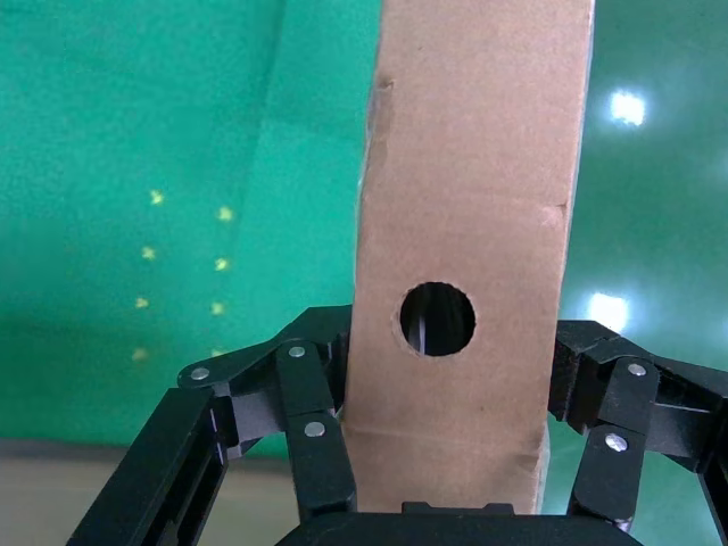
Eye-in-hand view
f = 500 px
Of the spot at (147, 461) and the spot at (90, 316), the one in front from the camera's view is the spot at (147, 461).
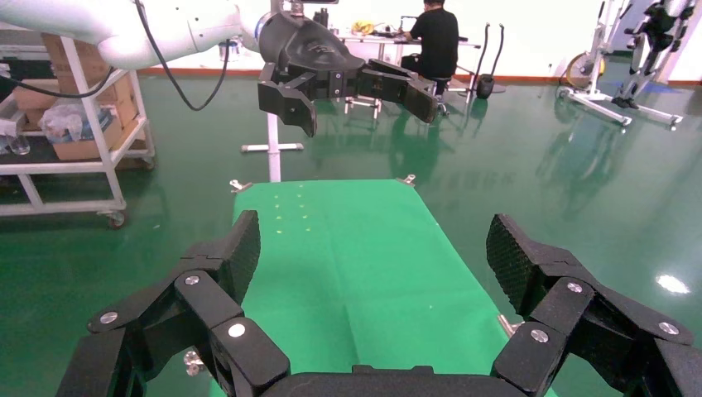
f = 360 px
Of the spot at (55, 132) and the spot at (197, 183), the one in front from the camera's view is the spot at (55, 132).
